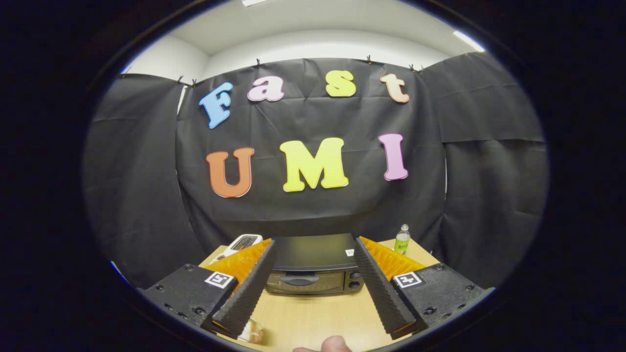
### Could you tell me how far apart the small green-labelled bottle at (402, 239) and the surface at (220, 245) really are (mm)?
That's roughly 1003 mm.

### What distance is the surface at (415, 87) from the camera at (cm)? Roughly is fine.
Roughly 83 cm.

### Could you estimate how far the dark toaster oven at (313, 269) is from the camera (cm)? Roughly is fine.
Close to 36 cm.

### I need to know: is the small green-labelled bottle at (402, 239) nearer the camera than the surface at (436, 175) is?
yes

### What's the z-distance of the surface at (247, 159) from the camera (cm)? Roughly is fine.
Approximately 79 cm.

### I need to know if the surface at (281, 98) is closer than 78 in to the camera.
yes

